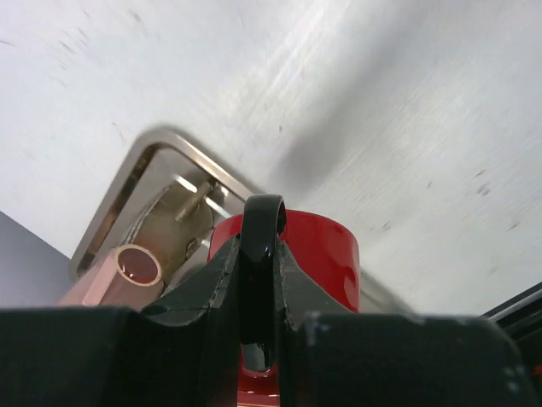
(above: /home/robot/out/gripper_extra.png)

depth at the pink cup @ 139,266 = 0.265 m
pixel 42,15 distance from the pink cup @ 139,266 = 0.227 m
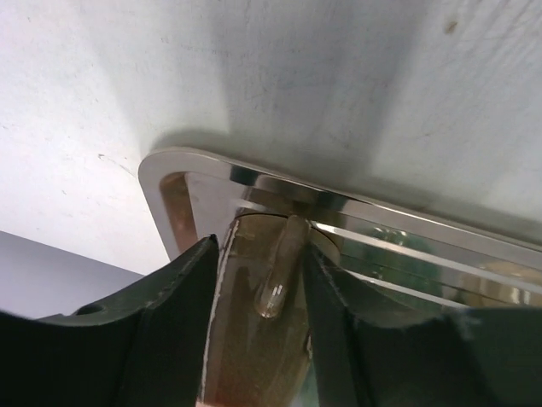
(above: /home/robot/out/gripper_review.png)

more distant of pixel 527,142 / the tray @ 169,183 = the tray @ 169,183
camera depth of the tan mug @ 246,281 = 0.150 m
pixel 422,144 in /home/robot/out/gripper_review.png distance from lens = 0.107 m
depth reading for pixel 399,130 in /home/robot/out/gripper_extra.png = 0.265 m
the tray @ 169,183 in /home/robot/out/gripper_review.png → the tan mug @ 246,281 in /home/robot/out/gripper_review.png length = 0.057 m
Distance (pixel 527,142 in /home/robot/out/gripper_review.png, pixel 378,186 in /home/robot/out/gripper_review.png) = 0.048 m
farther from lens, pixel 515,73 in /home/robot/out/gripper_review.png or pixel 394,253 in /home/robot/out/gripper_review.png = pixel 394,253 in /home/robot/out/gripper_review.png
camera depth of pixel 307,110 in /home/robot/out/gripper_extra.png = 0.273 m
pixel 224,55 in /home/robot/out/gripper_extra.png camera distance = 0.267 m
